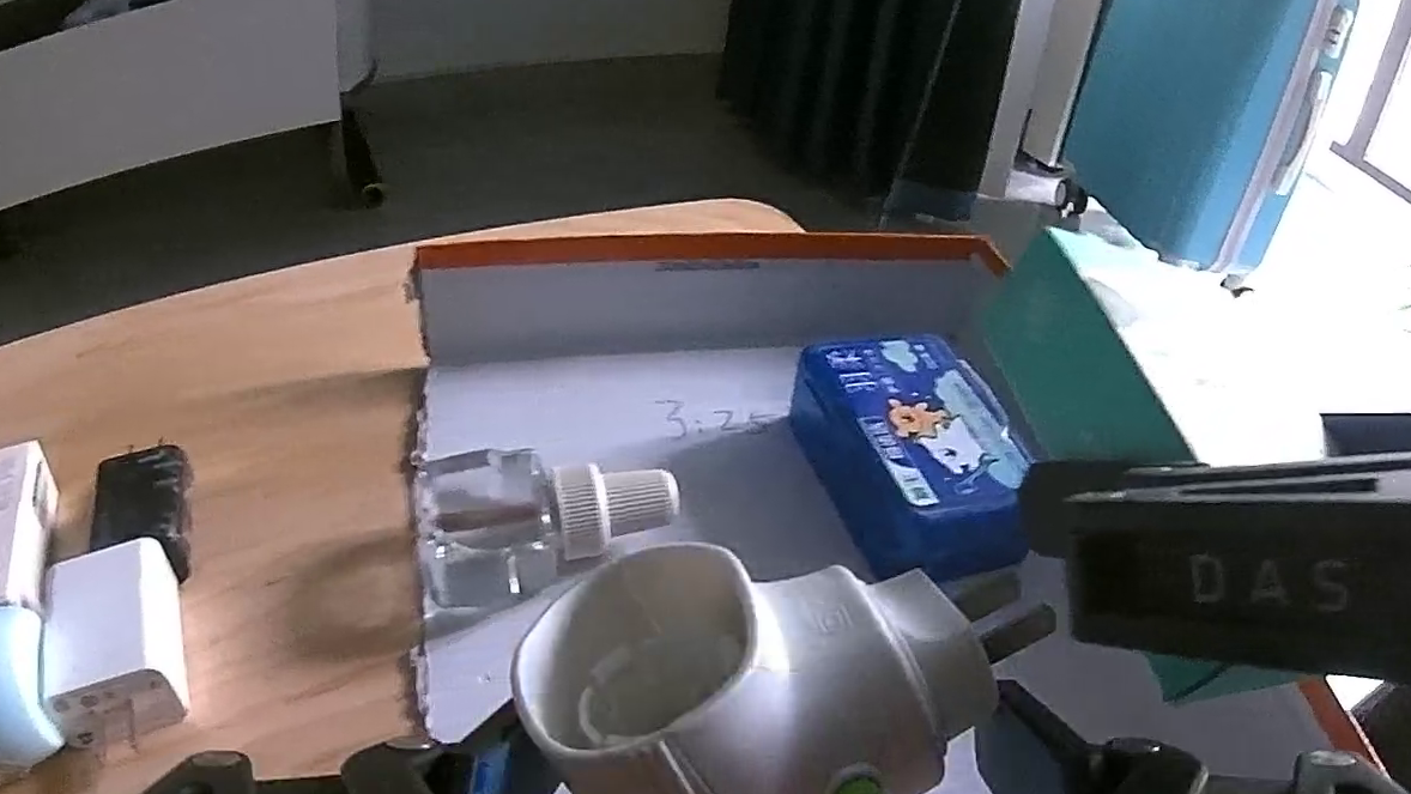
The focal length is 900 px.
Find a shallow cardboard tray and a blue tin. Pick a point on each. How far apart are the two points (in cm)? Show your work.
Shallow cardboard tray: pixel (709, 271), depth ~ 32.3 cm
Blue tin: pixel (907, 444), depth ~ 26.8 cm
Difference in the image plane ~ 9.3 cm
Depth difference = 32.3 - 26.8 = 5.5 cm
Straight-line distance = sqrt(difference in the image plane**2 + depth difference**2) = sqrt(9.3**2 + 5.5**2) = 10.8 cm
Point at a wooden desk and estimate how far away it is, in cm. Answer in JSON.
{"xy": [278, 444], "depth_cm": 27.6}
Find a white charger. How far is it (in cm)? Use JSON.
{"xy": [116, 636], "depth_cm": 18.4}
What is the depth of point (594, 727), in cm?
12.4
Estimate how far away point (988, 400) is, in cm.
29.1
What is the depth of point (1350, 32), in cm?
95.1
